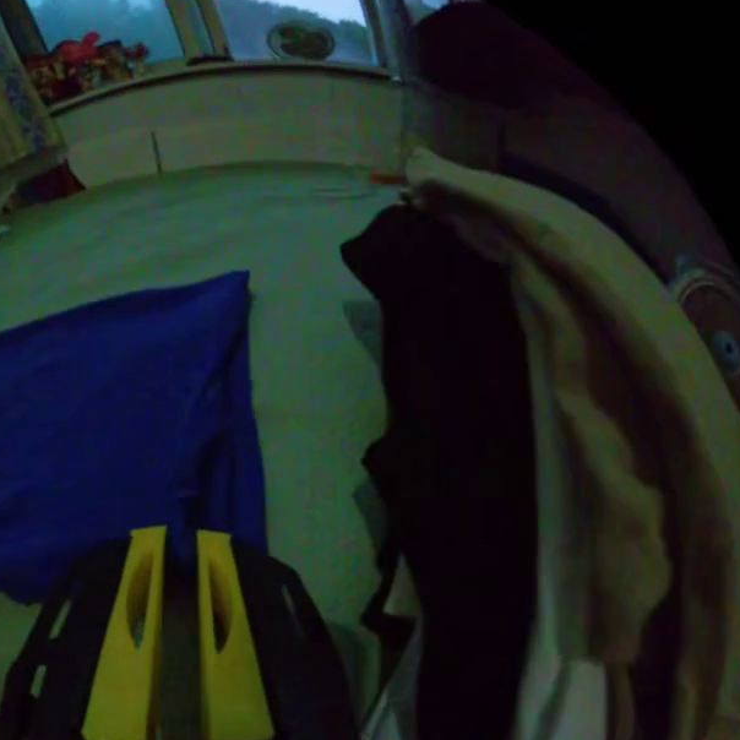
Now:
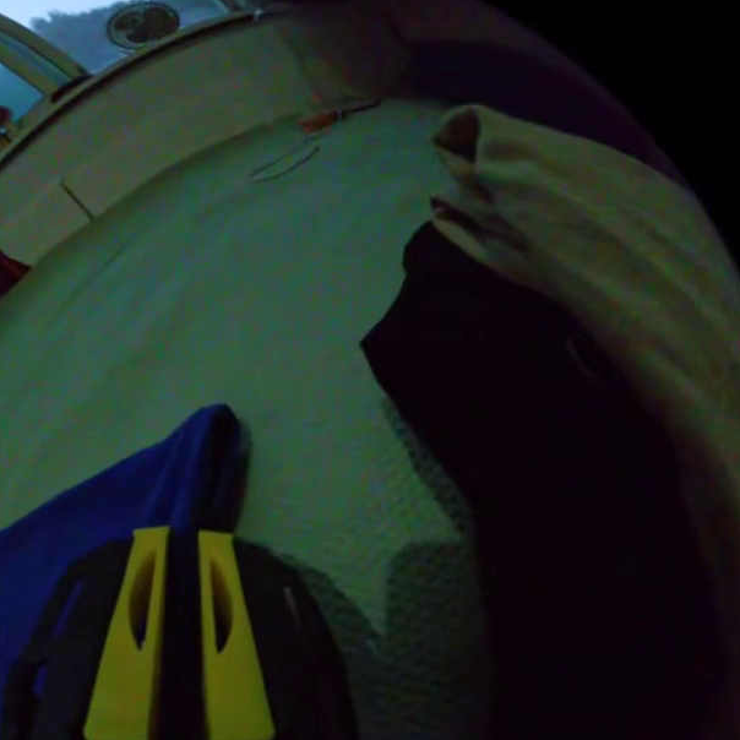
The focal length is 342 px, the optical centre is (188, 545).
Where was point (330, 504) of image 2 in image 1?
[291, 338]
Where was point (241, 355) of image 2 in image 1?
[256, 269]
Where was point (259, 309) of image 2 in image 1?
[278, 253]
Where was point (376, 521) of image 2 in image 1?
[320, 350]
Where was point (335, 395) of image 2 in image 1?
[312, 298]
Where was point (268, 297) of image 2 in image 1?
[288, 250]
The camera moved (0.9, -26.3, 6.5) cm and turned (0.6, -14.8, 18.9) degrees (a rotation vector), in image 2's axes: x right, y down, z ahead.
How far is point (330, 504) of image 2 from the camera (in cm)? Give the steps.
Match in image 1: (291, 338)
Lens distortion: too large to triangulate
Estimated depth ~ 27.7 cm
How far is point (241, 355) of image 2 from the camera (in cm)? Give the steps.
Match in image 1: (256, 269)
Lens distortion: too large to triangulate
Estimated depth ~ 38.6 cm
